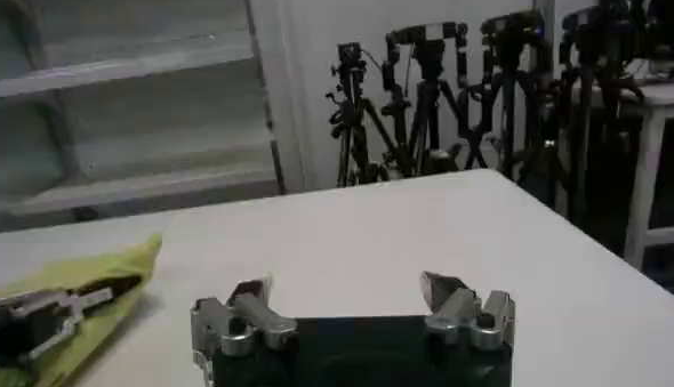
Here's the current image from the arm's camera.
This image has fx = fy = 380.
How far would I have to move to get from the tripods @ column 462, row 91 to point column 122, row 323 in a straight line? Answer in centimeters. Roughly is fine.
127 cm.
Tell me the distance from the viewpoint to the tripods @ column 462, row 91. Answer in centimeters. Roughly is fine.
135 cm.
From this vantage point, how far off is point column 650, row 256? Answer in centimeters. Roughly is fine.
143 cm.
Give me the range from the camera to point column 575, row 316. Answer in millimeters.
320 mm.
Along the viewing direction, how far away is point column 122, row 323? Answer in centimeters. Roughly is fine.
41 cm.
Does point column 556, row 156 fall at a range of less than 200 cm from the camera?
Yes.
